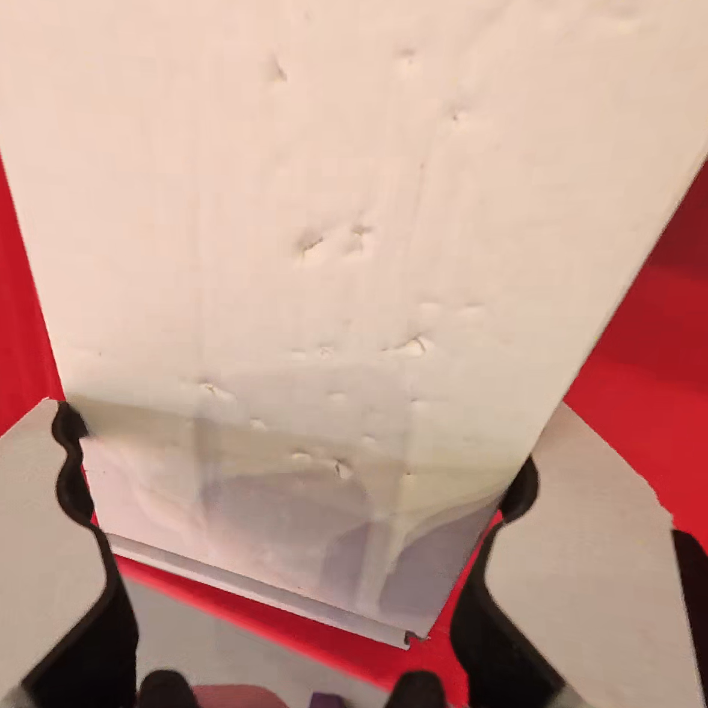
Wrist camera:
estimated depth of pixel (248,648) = 36.2 cm.
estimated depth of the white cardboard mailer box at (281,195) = 7.8 cm.
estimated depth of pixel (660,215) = 7.3 cm.
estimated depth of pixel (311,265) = 8.3 cm.
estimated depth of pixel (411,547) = 11.3 cm.
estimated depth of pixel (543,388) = 8.8 cm.
